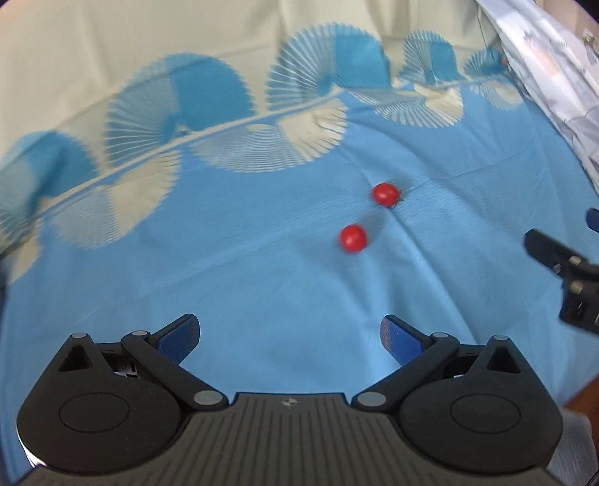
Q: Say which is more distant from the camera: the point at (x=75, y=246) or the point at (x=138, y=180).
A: The point at (x=138, y=180).
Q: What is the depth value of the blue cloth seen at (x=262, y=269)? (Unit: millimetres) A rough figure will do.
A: About 293 millimetres.
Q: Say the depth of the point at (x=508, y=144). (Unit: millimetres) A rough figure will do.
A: About 374 millimetres.
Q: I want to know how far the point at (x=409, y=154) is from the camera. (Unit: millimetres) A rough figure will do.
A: About 361 millimetres.
